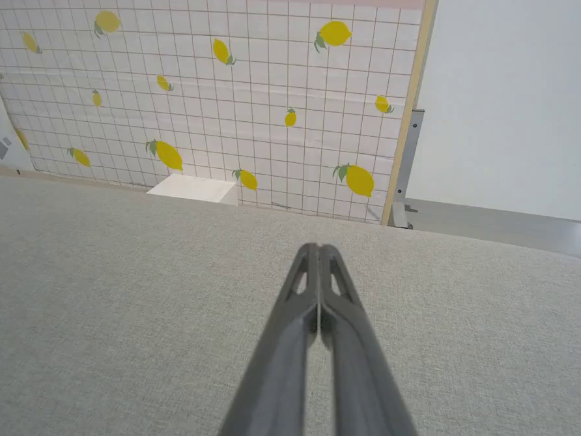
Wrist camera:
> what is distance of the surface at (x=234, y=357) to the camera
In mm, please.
From where the picture was taken, the surface at (x=234, y=357) is about 243 mm away.
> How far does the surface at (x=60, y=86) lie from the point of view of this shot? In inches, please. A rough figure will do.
The depth of the surface at (x=60, y=86) is 39 in.
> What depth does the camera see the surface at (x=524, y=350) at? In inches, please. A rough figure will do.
The z-distance from the camera to the surface at (x=524, y=350) is 10 in.
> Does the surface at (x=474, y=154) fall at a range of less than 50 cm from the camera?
No
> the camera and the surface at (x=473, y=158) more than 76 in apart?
No
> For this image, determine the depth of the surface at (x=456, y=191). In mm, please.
The camera is separated from the surface at (x=456, y=191) by 1053 mm.
